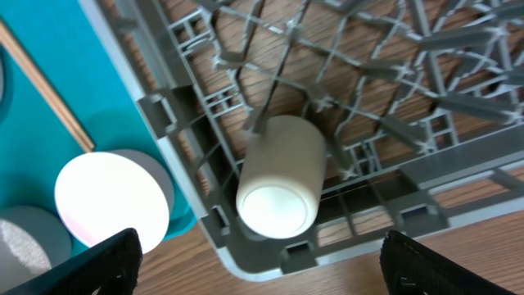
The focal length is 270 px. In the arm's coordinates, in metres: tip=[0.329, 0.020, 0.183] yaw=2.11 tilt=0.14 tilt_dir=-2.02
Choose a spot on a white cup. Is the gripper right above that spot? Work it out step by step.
White cup: pixel (282, 177)
Going straight down, the gripper lands at: (271, 151)
Error right in the picture ≈ 0.009 m
Error up in the picture ≈ -0.011 m
Picture right, in the arm's axes = (cos(yaw), sin(yaw)) = (cos(2.11), sin(2.11)) = (-0.513, 0.858)
Picture up, in the arm's axes = (-sin(yaw), cos(yaw)) = (-0.858, -0.513)
Move = error right * picture right + error up * picture up = 0.009 * (-0.513, 0.858) + (-0.011) * (-0.858, -0.513) = (0.005, 0.013) m
New position = tip + move = (0.329, 0.020) + (0.005, 0.013) = (0.334, 0.033) m
Length of the move = sqrt(0.005^2 + 0.013^2) = 0.014 m
Lined up (within 0.02 m)? 0.014 < 0.02, so yes
